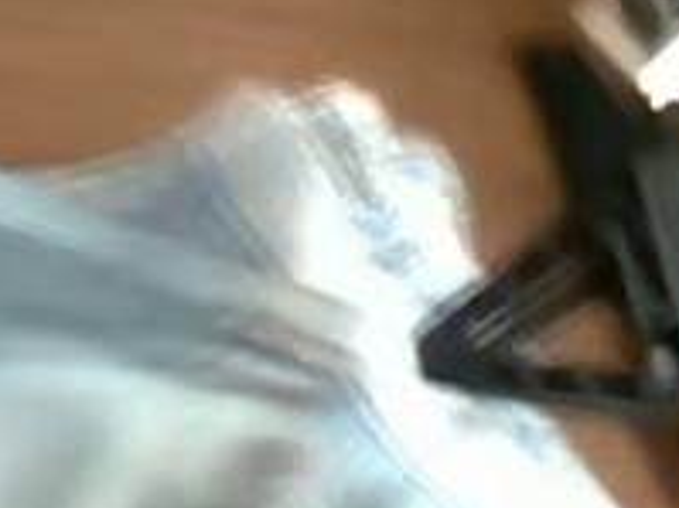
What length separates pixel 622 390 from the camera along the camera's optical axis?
0.267 m

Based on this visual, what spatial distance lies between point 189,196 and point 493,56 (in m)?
0.224

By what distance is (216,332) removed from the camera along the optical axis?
36.3cm

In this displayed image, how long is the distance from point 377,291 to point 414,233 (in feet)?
0.094

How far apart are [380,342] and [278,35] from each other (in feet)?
0.522

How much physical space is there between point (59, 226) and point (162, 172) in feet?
0.131

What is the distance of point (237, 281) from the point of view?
1.181 feet

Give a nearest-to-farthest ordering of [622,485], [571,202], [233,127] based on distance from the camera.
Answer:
1. [233,127]
2. [622,485]
3. [571,202]

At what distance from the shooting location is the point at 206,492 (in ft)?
1.159

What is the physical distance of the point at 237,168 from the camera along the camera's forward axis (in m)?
0.346

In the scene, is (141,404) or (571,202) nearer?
(141,404)

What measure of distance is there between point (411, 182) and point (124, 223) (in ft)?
0.319

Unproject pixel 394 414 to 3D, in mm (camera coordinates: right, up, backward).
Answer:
(18, -52, -363)

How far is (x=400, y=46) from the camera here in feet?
1.631

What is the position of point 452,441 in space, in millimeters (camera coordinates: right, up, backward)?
(38, -62, -370)

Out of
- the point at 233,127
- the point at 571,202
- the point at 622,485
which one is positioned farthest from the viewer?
the point at 571,202

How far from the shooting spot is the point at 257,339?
364 millimetres

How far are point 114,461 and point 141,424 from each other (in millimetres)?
15

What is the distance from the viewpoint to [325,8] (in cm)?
47.9

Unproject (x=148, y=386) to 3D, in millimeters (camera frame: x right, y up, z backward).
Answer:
(-60, -42, -355)

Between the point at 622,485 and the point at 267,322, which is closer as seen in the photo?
the point at 267,322

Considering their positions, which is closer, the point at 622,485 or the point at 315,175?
the point at 315,175

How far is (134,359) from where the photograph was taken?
0.354 meters
